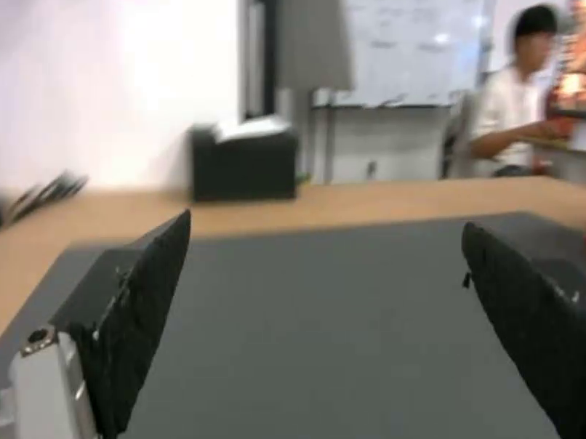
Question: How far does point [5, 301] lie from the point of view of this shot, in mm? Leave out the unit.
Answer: 358

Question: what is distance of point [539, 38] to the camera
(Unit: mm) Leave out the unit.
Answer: 1999

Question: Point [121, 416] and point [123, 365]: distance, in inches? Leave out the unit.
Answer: 0.4

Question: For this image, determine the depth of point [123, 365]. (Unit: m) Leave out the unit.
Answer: 0.087

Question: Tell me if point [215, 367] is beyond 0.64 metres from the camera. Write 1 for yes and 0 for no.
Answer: 0

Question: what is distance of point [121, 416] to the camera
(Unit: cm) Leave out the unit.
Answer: 8.5

